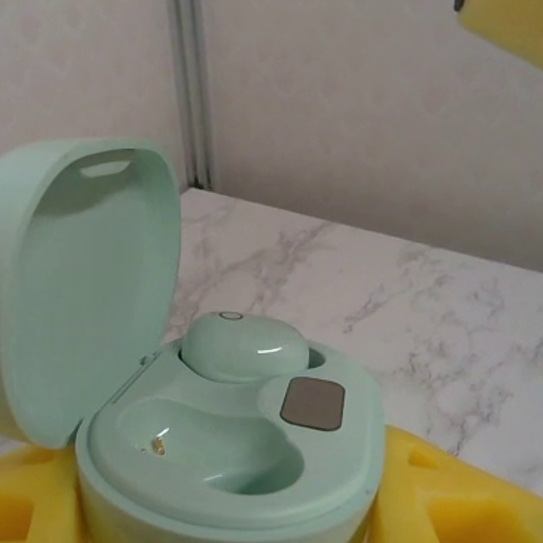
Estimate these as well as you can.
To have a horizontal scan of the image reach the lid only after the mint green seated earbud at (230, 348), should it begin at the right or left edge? right
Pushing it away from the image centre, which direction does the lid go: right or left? left
